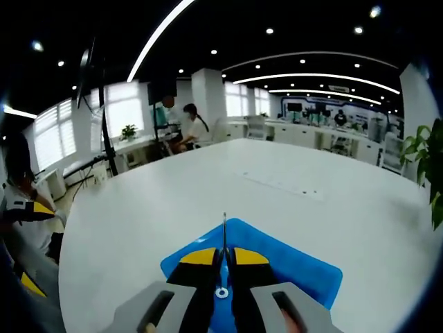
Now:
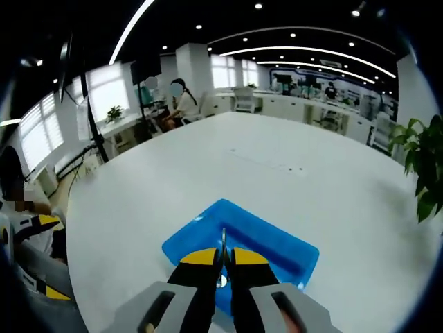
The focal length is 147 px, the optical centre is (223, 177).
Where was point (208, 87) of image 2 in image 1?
[221, 114]
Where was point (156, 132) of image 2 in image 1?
[168, 155]
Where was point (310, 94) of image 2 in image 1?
[320, 121]
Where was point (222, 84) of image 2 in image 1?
[235, 113]
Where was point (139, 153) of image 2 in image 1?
[149, 170]
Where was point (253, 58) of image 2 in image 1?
[265, 87]
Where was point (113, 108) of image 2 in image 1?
[127, 126]
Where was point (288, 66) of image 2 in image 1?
[298, 95]
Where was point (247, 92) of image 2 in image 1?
[259, 121]
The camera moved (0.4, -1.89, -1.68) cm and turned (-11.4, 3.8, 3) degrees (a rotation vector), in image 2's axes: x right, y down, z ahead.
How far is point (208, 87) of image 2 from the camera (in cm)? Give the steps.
Match in image 1: (221, 114)
Lens distortion: too large to triangulate
Depth by eye ≈ 376.0 cm
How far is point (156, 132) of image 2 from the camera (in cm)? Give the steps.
Match in image 1: (168, 155)
Lens distortion: too large to triangulate
Depth by eye ≈ 208.8 cm
